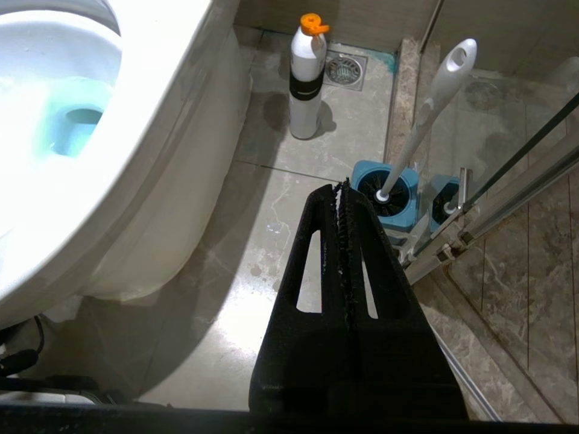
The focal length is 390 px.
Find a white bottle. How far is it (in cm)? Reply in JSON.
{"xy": [308, 44], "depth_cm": 59.8}
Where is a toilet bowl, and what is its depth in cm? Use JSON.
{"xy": [80, 94], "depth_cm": 53.8}
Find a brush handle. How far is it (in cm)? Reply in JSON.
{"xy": [455, 68], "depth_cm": 34.3}
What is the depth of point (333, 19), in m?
0.85
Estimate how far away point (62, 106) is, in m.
0.54
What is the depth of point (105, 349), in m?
0.64
